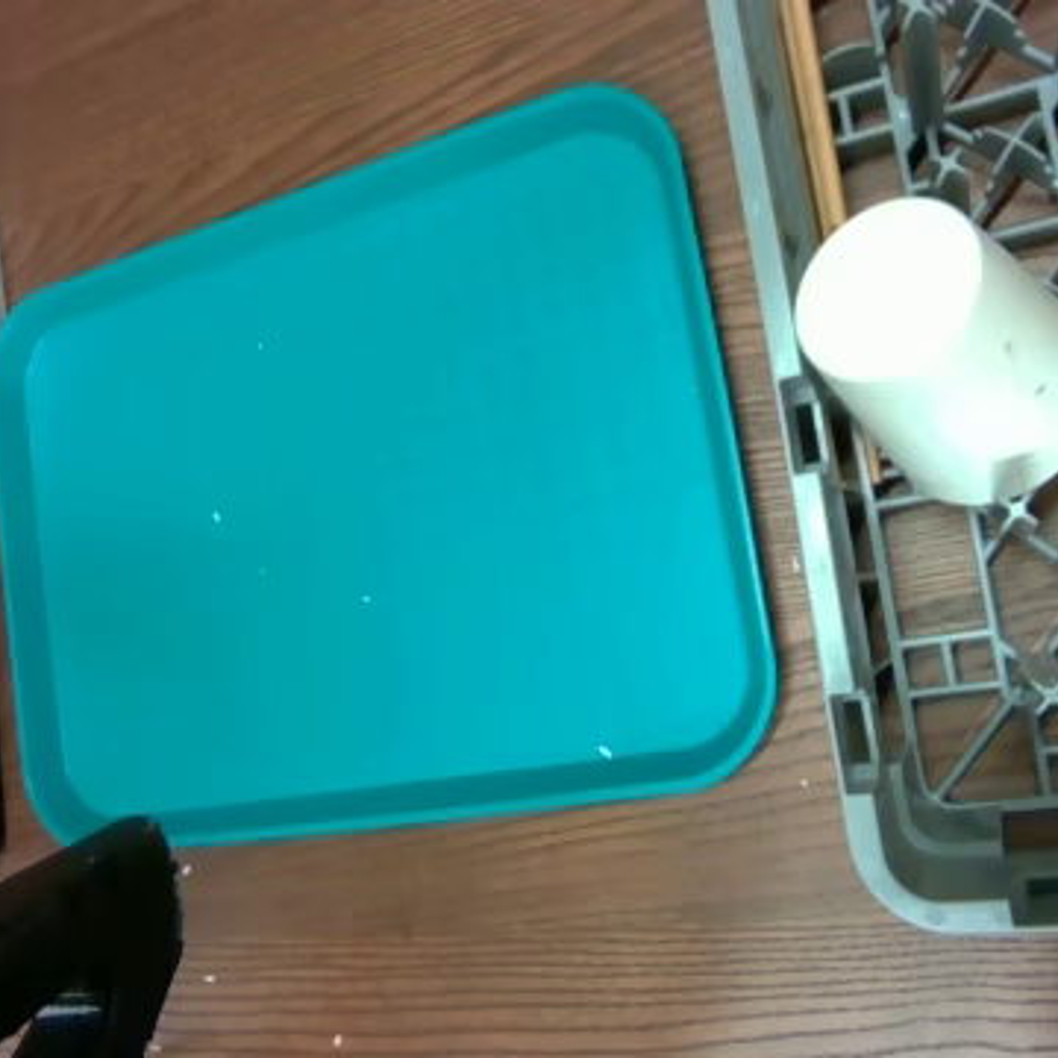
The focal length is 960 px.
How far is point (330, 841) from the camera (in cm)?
45.4
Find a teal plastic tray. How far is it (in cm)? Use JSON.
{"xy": [383, 562], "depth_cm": 44.8}
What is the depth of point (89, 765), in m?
0.504
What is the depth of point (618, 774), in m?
0.395
